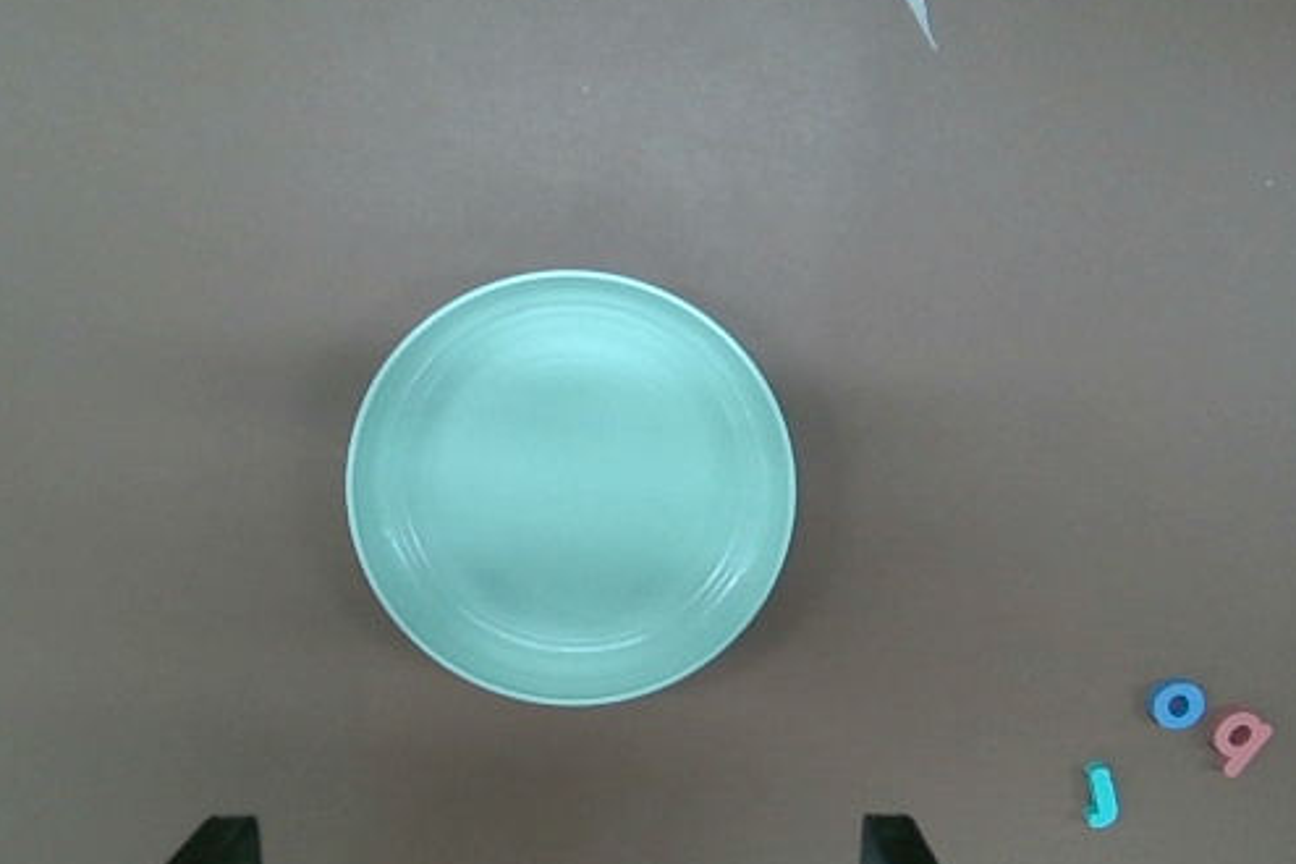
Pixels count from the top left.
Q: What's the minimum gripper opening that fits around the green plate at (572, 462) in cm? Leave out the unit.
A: 19.8
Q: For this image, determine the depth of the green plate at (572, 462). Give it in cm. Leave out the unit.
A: 46.7
